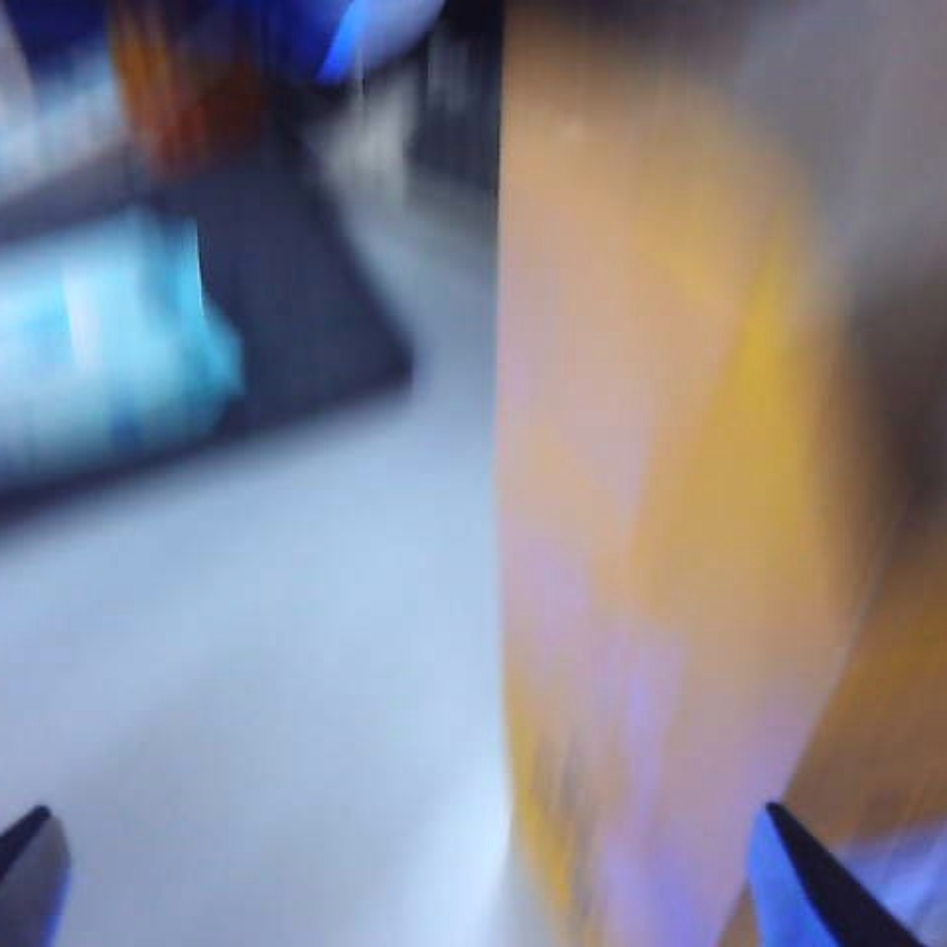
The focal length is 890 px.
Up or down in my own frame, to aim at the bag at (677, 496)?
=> up
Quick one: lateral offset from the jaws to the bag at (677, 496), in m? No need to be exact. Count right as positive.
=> 0.03
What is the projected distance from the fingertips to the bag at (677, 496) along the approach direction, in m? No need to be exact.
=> 0.05
